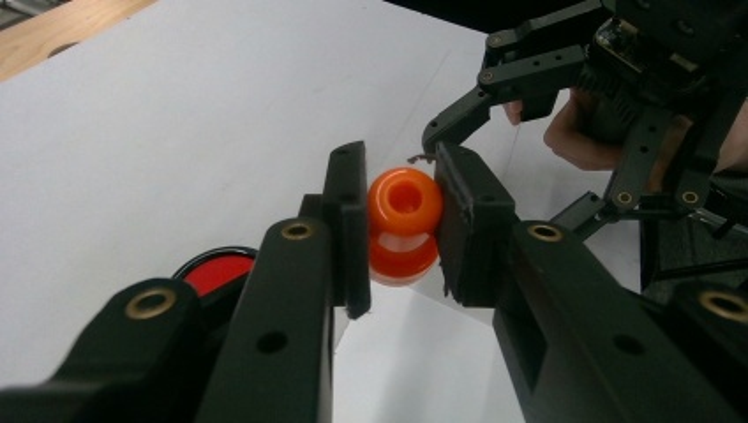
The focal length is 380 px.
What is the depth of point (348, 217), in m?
0.083
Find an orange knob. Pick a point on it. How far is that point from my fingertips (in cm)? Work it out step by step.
Where the fingertips would meet: at (391, 195), depth ~ 10.8 cm
Orange knob: at (403, 191), depth ~ 10.6 cm
Forward = object depth - fingertip depth = 10.6 - 10.8 = -0.2 cm
Right of the fingertips ~ 0.3 cm
Down from the fingertips ~ -0.1 cm
Distance = sqrt(forward**2 + right**2 + down**2) = sqrt((-0.2)**2 + 0.3**2 + (-0.1)**2) = 0.4 cm
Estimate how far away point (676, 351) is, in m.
0.051
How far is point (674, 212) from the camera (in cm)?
15.5
